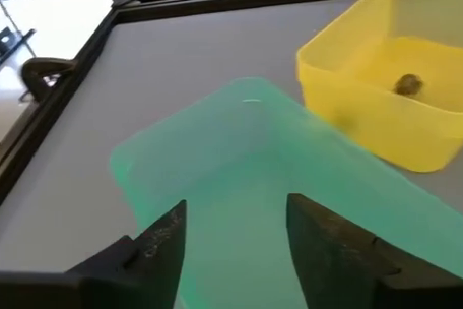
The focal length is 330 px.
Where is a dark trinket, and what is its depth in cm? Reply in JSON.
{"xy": [408, 85], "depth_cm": 27.7}
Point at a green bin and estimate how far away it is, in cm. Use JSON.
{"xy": [277, 191], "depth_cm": 25.1}
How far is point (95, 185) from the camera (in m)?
0.297
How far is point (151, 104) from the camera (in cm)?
35.9
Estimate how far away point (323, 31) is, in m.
0.262
